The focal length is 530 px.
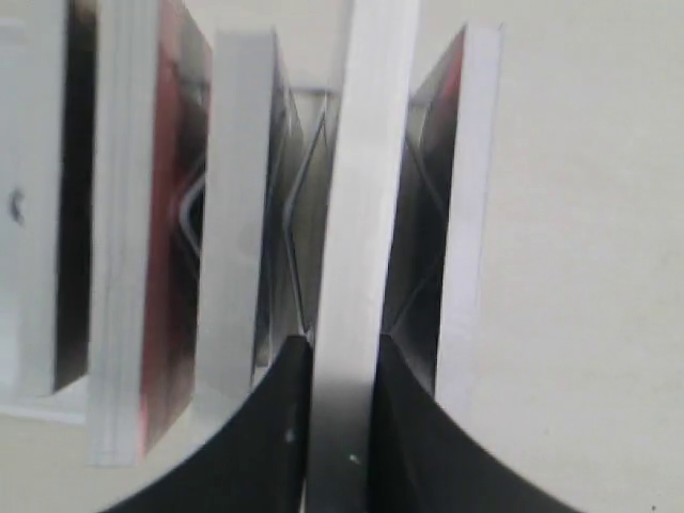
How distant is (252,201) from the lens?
0.527 feet

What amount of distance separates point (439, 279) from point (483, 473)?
3.95 inches

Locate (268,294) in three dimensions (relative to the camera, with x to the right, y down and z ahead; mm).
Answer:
(-25, 21, 185)

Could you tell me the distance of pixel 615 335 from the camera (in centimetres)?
36.7

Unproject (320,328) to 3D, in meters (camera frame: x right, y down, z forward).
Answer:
(-0.003, 0.016, 0.090)

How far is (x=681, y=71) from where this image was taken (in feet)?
1.198

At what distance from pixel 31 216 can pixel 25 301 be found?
2.7 centimetres

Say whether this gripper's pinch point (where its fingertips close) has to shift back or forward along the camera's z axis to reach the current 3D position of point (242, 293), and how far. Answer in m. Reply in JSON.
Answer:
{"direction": "forward", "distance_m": 0.042}

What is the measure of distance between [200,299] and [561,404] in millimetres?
300

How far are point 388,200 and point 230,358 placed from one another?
0.316 feet

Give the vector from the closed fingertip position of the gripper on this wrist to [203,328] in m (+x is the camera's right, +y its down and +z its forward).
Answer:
(-0.042, -0.003, 0.042)

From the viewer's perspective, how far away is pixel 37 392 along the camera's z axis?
0.171 m

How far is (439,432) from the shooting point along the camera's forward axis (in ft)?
0.260

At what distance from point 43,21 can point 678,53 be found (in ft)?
1.268

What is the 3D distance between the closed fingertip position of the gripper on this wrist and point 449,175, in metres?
0.075

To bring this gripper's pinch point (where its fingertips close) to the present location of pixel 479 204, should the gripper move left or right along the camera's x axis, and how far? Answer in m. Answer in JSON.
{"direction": "right", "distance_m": 0.042}

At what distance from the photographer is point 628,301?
14.44 inches

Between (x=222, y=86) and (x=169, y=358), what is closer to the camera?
(x=222, y=86)

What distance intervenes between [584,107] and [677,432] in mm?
232

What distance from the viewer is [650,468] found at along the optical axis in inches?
14.35

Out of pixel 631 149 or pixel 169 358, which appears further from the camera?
pixel 631 149

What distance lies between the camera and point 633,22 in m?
0.366

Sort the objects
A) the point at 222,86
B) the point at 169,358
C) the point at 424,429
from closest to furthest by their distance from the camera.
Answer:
the point at 424,429 < the point at 222,86 < the point at 169,358

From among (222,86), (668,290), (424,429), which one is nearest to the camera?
(424,429)

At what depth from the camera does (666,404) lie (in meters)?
0.365

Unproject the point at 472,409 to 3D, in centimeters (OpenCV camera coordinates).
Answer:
(9.2, 12.2, 36.9)

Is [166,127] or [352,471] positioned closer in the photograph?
[352,471]
